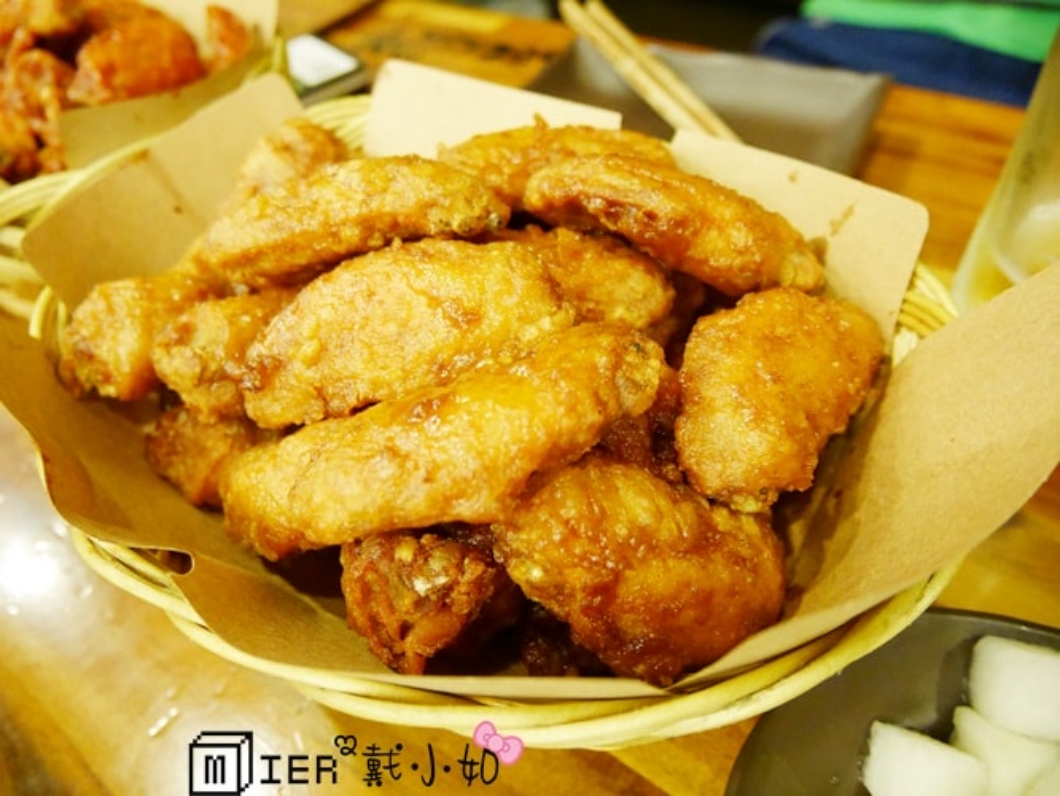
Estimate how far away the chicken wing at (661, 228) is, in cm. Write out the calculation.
Opposite edges: (540, 170), (822, 287)
Real size: about 9.7 cm
Apparent size = sqrt((822 - 540)^2 + (287 - 170)^2) = 305 px
Focal length: about 730 px
Depth = focal length * real size / apparent size = 730 * 9.7 / 305 = 23.2 cm
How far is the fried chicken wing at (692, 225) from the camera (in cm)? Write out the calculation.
Opposite edges: (543, 168), (823, 285)
Real size: about 9.7 cm
Apparent size = sqrt((823 - 543)^2 + (285 - 168)^2) = 303 px
Depth = focal length * real size / apparent size = 730 * 9.7 / 303 = 23.4 cm
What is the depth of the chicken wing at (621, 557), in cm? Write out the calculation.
Opposite edges: (500, 523), (767, 626)
Real size: about 6.6 cm
Apparent size = sqrt((767 - 500)^2 + (626 - 523)^2) = 286 px
Depth = focal length * real size / apparent size = 730 * 6.6 / 286 = 16.8 cm
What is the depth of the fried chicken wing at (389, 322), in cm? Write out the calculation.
Opposite edges: (242, 392), (556, 284)
Real size: about 9.0 cm
Apparent size = sqrt((556 - 242)^2 + (392 - 284)^2) = 332 px
Depth = focal length * real size / apparent size = 730 * 9.0 / 332 = 19.8 cm
